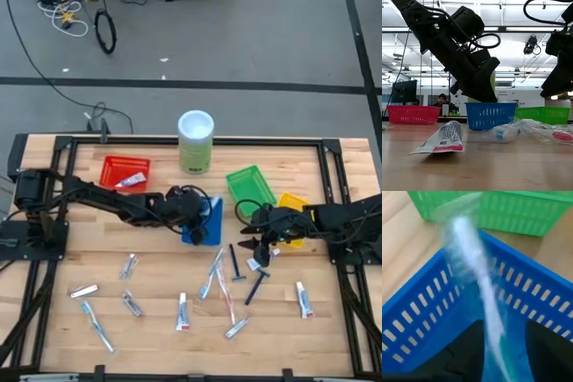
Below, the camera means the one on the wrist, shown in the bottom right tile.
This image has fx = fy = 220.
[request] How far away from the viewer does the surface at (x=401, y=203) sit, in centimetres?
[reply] ~23.6 centimetres
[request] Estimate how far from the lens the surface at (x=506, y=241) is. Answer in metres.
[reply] ~0.219 metres
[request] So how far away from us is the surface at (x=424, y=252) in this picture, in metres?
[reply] ~0.207 metres
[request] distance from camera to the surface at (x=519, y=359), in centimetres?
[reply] ~16.3 centimetres
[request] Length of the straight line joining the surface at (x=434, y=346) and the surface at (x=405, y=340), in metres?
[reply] ~0.027 metres
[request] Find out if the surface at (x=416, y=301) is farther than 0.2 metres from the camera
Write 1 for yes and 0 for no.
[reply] 0
